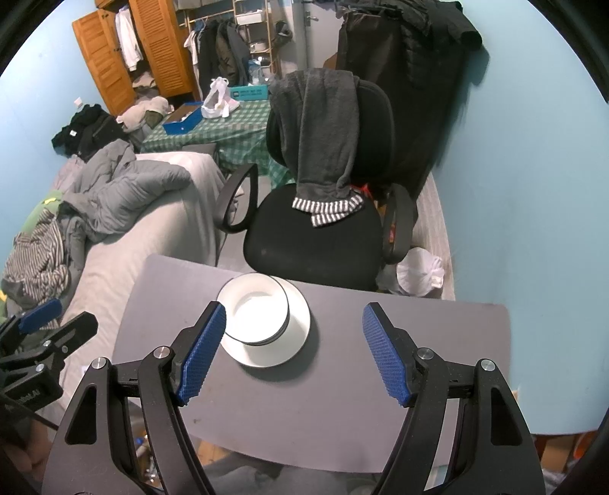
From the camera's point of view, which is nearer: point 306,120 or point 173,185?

point 306,120

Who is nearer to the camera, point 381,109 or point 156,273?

point 156,273

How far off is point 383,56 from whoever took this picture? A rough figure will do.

581 millimeters

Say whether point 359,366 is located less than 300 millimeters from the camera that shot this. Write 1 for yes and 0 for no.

0

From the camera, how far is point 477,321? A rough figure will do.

392 millimeters

